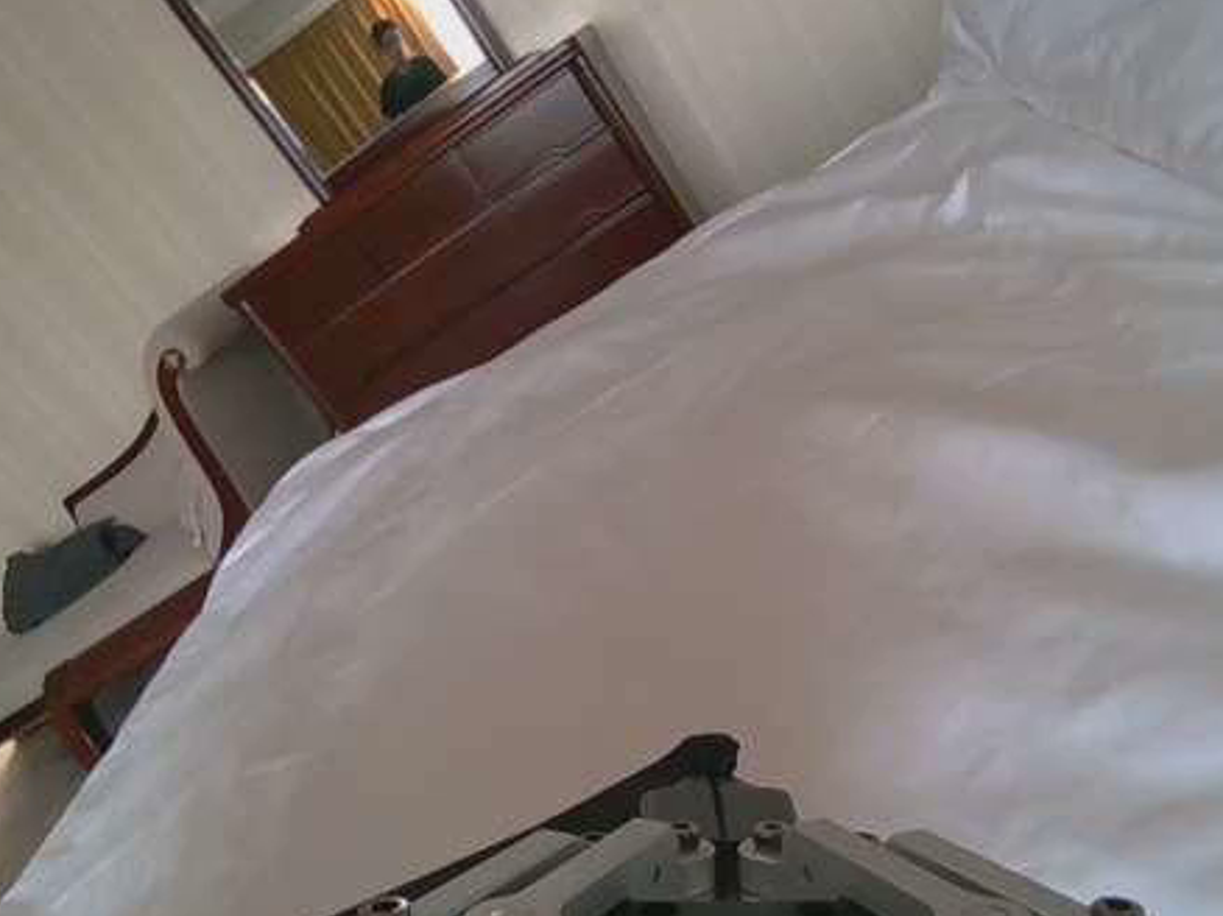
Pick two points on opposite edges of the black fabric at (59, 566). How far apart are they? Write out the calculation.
True size ≈ 42.9 cm
Edges: (4, 603), (121, 526)
Size in pixels = √((121 - 4)² + (603 - 526)²) = 140 px
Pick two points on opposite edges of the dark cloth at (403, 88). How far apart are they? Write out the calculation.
True size ≈ 18.9 cm
Edges: (381, 105), (435, 65)
Size in pixels = √((435 - 381)² + (105 - 65)²) = 67 px
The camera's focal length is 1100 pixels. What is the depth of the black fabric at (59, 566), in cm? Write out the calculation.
Depth = focal length · true size / size in pixels = 1100 · 42.9 / 140 = 337.1 cm
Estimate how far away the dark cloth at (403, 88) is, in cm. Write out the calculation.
Depth = focal length · true size / size in pixels = 1100 · 18.9 / 67 = 310.3 cm
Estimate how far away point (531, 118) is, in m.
2.693
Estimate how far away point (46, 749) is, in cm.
372.0
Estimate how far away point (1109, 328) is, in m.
0.585
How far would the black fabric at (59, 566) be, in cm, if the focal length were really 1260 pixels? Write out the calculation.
Depth = focal length · true size / size in pixels = 1260 · 42.9 / 140 = 386.1 cm
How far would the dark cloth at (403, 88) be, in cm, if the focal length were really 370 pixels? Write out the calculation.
Depth = focal length · true size / size in pixels = 370 · 18.9 / 67 = 104.4 cm
